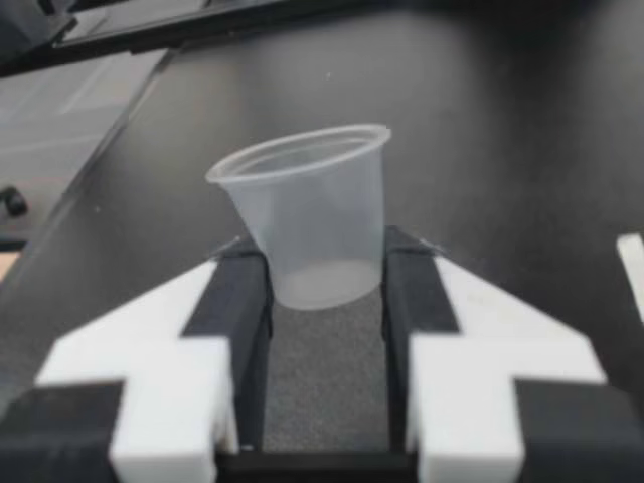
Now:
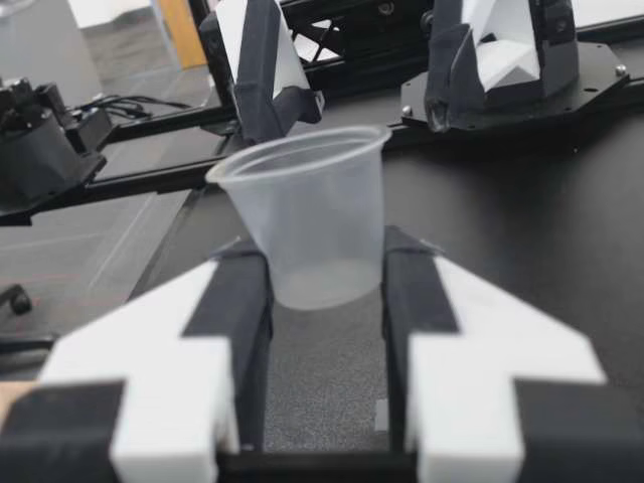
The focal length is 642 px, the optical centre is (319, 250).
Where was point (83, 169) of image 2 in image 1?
[51, 28]
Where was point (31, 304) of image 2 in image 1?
[27, 206]
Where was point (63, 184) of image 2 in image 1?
[29, 44]
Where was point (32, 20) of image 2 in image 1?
out of view
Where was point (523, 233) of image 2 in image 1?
[532, 71]
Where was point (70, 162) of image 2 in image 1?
[36, 20]
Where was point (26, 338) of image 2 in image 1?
[20, 237]
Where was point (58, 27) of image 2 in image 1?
out of view
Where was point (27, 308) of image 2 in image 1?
[23, 210]
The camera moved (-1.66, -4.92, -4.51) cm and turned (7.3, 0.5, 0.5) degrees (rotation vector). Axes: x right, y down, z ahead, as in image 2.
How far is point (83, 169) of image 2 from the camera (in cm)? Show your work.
In image 1: (51, 28)
Lens distortion: small
Corrected for the turn = (51, 28) rotated by (-7.3, -0.5, -0.5) degrees = (52, 118)
Disparity in y = 118 - 169 = -51 px
Pixels from centre = 118 - 250 = -132 px
Depth = (focal length × move down - pixels from centre × move ahead) / disparity = (642 × (-4.92) - (-132) × (-4.51)) / (-51) = (-3158.64 - 595.32) / (-51) = -3753.96 / (-51) = 73.6 cm
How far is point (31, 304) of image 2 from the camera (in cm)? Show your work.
In image 1: (27, 206)
Lens distortion: small
Corrected for the turn = (27, 206) rotated by (-7.3, -0.5, -0.5) degrees = (20, 290)
Disparity in y = 290 - 304 = -14 px
Pixels from centre = 290 - 250 = 40 px
Depth = (focal length × move down - pixels from centre × move ahead) / disparity = (642 × (-4.92) - 40 × (-4.51)) / (-14) = (-3158.64 - (-180.4)) / (-14) = -2978.24 / (-14) = 212.7 cm
